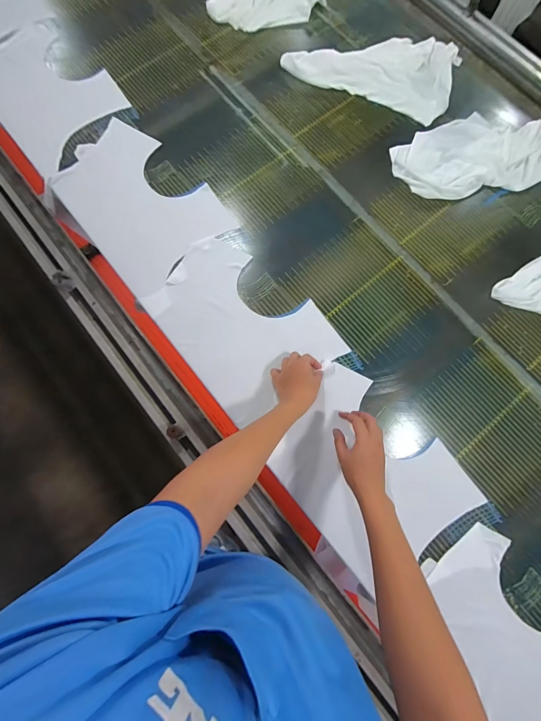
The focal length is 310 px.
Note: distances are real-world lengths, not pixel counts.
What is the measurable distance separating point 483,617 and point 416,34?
1.434 metres

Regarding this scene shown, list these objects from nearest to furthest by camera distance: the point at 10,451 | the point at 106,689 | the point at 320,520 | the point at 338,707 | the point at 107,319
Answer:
the point at 106,689 → the point at 338,707 → the point at 320,520 → the point at 107,319 → the point at 10,451

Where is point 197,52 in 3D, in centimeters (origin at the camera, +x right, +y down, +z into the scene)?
(-20.5, -86.4, 88.3)

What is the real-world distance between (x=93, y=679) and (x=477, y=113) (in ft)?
4.053

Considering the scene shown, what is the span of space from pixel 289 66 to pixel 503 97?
578 mm

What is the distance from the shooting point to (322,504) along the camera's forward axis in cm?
61.7

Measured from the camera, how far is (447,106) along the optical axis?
33.11 inches

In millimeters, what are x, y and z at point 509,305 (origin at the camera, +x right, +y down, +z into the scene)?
(543, -124, 714)

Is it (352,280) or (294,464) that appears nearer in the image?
(294,464)

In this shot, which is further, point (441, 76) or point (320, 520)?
point (441, 76)

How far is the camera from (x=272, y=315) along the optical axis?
0.710 meters

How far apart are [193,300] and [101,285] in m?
0.218

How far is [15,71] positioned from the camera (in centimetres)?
85.9

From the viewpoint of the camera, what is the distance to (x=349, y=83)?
83.6cm

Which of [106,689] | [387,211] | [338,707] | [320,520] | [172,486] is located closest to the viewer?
[106,689]

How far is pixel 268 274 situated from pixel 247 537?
55.0cm

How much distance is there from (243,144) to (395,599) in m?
0.970

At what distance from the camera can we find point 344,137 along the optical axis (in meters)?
0.819

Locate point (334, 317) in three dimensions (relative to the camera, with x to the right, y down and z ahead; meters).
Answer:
(0.143, -0.097, 0.706)

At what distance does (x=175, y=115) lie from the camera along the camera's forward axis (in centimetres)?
83.8

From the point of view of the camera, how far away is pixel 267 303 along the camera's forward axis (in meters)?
0.716

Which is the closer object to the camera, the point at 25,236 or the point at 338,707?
the point at 338,707

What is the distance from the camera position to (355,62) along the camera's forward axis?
2.781 ft
